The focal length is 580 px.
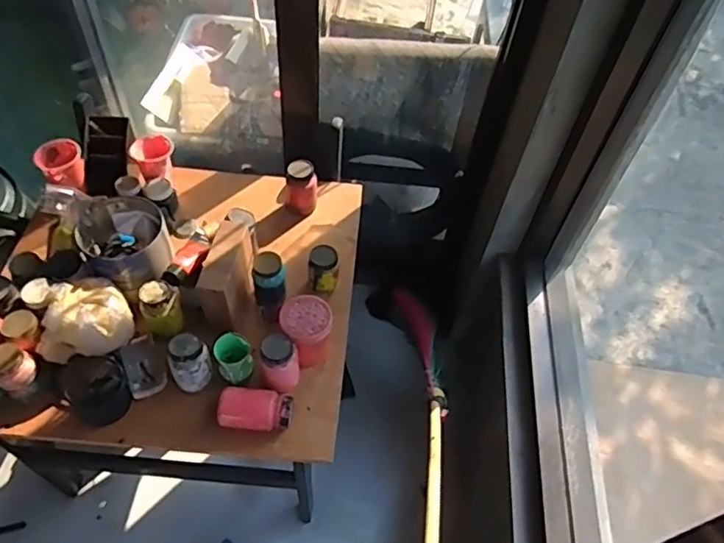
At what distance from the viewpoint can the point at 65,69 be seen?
1.565 metres

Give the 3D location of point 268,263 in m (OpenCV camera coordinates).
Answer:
(-0.172, -0.015, 1.058)

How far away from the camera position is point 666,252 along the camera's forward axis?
79.66 inches

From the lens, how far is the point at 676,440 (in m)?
1.603

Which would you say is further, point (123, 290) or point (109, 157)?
point (109, 157)

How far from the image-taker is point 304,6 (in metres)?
1.199

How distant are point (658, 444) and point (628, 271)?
599mm

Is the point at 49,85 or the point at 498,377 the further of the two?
the point at 49,85

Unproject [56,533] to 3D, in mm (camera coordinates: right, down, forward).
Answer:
(-733, 627, 1387)

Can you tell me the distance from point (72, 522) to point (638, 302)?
1.751 metres

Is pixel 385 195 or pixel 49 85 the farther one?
pixel 385 195

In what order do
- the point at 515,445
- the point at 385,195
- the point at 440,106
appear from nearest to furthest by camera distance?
the point at 515,445, the point at 440,106, the point at 385,195

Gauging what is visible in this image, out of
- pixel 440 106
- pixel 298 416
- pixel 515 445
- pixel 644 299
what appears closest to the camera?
pixel 298 416

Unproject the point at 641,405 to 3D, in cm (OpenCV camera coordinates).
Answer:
(81.5, 39.1, 168.5)

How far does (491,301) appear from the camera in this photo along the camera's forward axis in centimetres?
139.0

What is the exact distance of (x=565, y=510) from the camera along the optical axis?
0.999m

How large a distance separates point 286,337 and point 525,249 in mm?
634

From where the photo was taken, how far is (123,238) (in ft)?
3.303

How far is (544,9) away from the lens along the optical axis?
1110 millimetres

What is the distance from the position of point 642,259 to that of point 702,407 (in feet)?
1.694

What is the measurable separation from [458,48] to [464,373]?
82.8 cm

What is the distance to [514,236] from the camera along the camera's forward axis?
4.346ft

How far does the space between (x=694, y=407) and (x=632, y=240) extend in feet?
2.031
